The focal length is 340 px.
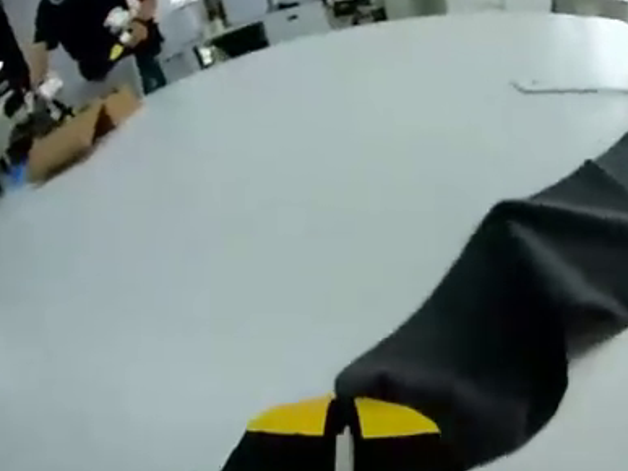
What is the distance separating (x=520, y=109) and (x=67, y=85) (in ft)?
4.594

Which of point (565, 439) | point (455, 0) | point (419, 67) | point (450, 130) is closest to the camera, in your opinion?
point (565, 439)

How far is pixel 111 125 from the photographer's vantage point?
773 mm

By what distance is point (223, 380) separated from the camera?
205mm

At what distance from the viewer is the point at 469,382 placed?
14.6 centimetres

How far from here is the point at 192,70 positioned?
2.217 meters

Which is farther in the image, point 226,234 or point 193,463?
point 226,234

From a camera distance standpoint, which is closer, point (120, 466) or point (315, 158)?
point (120, 466)

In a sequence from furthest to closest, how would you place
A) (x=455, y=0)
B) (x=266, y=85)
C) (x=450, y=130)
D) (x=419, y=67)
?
(x=455, y=0) > (x=266, y=85) > (x=419, y=67) > (x=450, y=130)

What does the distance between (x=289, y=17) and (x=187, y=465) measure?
2.310 meters

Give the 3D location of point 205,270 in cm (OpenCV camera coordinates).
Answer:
(-9.3, 2.9, 28.2)

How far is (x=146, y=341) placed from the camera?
248 millimetres

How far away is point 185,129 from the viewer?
55.9 cm

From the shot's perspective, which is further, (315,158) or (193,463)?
(315,158)

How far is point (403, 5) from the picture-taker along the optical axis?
12.041ft

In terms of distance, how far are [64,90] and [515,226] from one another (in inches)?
57.18

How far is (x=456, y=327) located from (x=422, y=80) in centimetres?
38.4

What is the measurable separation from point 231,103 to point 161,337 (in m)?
0.464

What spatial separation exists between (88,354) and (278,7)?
2.278 metres

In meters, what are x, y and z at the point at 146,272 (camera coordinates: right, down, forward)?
(-0.164, 0.034, 0.309)

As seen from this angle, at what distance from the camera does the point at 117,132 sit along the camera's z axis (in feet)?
2.452

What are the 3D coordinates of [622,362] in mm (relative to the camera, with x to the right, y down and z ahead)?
(178, 72, 129)

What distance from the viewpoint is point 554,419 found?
12.9 cm
